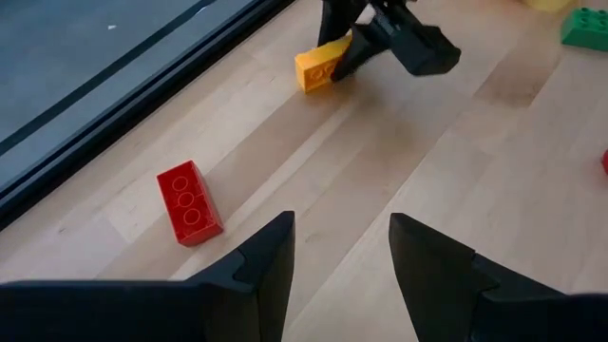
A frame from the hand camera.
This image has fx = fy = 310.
Q: how far between the dark frame rail located at x=137, y=118 and the red brick located at x=190, y=201
Options: 0.339 meters | 0.558 meters | 0.125 meters | 0.206 meters
A: 0.125 meters
Q: How long is the red brick?
Options: 0.035 meters | 0.019 meters | 0.067 meters
A: 0.067 meters
Q: From this photo, how wide is the red brick?
Options: 0.035 meters | 0.019 meters
A: 0.035 meters
